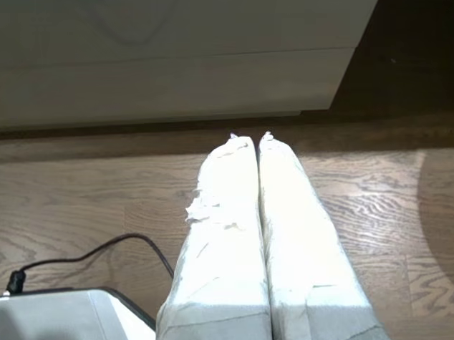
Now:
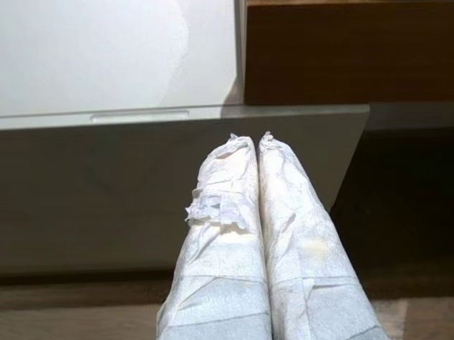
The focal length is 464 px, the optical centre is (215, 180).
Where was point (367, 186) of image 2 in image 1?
[395, 32]
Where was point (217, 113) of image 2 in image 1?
out of view
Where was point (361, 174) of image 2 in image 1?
[390, 18]
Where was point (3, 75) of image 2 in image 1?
out of view
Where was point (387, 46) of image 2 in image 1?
out of view
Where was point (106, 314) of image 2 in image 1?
[124, 164]
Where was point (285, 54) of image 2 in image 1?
out of view
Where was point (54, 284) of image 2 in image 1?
[71, 136]
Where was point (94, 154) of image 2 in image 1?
out of view
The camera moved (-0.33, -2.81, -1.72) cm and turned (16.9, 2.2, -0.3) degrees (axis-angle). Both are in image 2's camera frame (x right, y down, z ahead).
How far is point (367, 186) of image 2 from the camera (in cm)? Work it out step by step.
Same point in image 1: (395, 32)
Lens distortion: small
Corrected for the turn = (395, 32) rotated by (-16.9, -2.2, 0.3) degrees = (367, 175)
Disparity in y = 175 - 186 = -11 px
Pixels from centre = 175 - 180 = -5 px
Depth = (focal length * move down - pixels from centre * move ahead) / disparity = (464 * (-2.81) - (-5) * (-1.72)) / (-11) = (-1303.84 - 8.6) / (-11) = -1312.44 / (-11) = 119.3 cm
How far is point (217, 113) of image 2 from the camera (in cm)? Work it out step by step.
Same point in image 1: out of view, so can't triangulate
Depth by eye: about 56.2 cm
